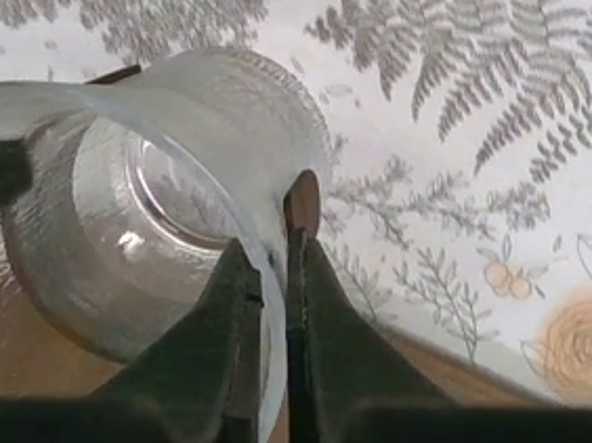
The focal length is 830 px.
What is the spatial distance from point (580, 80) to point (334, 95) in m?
0.091

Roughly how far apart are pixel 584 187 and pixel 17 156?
0.794 ft

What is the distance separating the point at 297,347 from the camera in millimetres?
97

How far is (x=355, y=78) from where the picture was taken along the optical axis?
1.010ft

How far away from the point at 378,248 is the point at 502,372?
67 mm

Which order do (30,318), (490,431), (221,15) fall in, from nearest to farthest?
(490,431)
(30,318)
(221,15)

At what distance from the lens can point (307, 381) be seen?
8.6 centimetres

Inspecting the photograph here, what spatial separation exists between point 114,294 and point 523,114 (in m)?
0.179

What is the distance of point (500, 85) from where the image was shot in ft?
1.001

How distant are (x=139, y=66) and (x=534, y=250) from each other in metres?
0.164

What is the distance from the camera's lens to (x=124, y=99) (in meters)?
0.144

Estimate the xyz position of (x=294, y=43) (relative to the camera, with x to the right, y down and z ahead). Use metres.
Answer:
(0.000, -0.067, 0.307)

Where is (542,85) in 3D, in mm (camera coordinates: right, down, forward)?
(92, -51, 304)

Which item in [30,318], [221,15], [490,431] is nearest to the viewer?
[490,431]

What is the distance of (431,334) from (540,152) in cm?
8.1

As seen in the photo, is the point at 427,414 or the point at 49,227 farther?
the point at 49,227

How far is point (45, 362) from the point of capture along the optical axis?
0.180 meters

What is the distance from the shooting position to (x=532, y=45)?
0.302 m

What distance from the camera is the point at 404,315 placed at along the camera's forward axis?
321mm

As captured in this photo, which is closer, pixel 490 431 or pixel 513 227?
pixel 490 431

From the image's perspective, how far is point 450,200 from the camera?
0.313 m

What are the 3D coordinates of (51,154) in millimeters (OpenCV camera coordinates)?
(-52, -14, 175)
